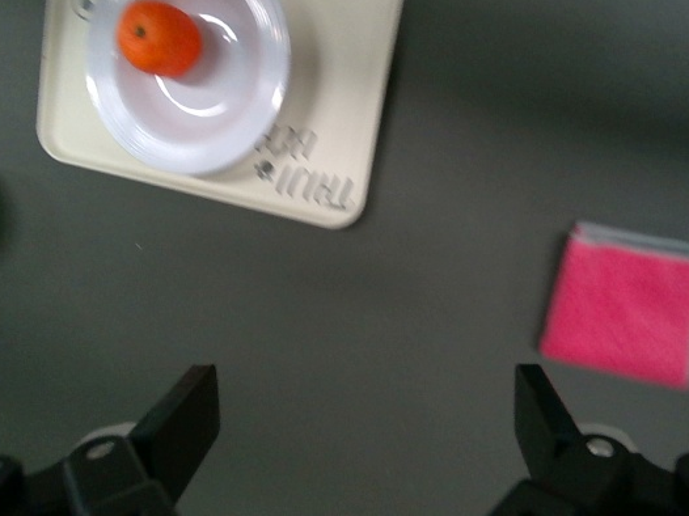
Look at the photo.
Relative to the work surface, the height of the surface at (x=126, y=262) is 0 millimeters.
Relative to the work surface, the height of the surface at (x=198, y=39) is 21 millimeters.
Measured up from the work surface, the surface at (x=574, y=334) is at 16 millimeters.
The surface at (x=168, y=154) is 20 millimeters above the work surface.
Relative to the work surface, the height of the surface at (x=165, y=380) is 0 millimeters.
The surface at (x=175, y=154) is 19 millimeters above the work surface.
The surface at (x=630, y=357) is 16 millimeters above the work surface.
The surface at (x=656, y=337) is 16 millimeters above the work surface.
